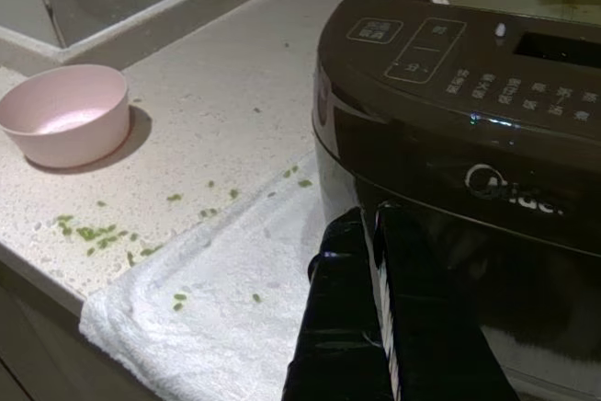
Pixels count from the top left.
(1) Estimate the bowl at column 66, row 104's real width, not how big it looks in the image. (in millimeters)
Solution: It measures about 120 mm.
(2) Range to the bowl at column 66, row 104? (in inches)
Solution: The bowl at column 66, row 104 sits about 23.1 in away.
